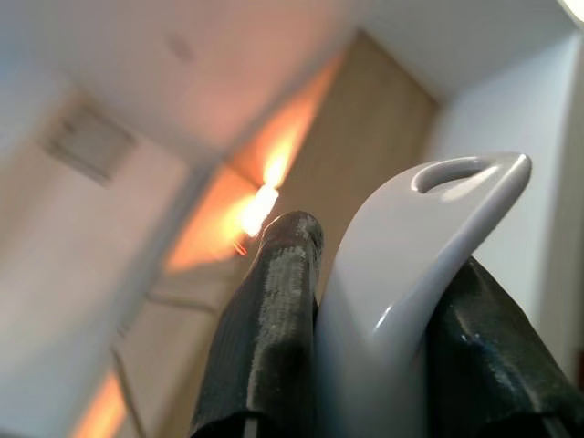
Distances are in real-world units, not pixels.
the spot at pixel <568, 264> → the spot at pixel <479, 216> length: 985 millimetres
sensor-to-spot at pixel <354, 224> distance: 78 millimetres
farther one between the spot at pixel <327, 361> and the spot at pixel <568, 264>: the spot at pixel <568, 264>
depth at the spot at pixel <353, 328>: 61 millimetres
